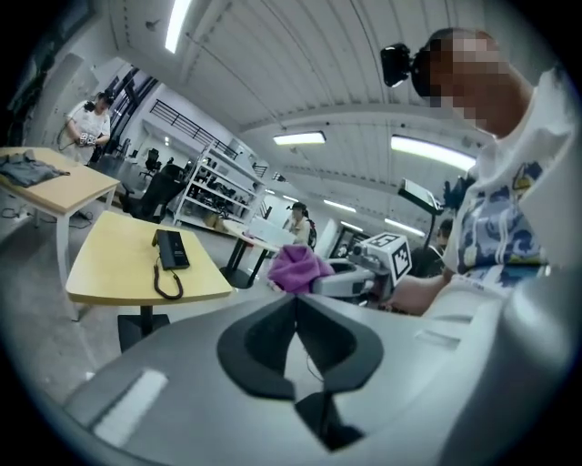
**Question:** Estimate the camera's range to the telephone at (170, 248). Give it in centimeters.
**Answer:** About 45.2 centimeters from the camera.

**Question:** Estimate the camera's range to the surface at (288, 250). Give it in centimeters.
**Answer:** About 19.1 centimeters from the camera.

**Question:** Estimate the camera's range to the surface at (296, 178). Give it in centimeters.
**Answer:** About 474.8 centimeters from the camera.

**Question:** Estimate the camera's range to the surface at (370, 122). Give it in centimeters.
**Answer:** About 140.7 centimeters from the camera.

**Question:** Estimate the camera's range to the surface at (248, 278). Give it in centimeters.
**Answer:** About 207.2 centimeters from the camera.

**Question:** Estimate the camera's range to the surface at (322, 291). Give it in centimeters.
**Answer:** About 17.5 centimeters from the camera.

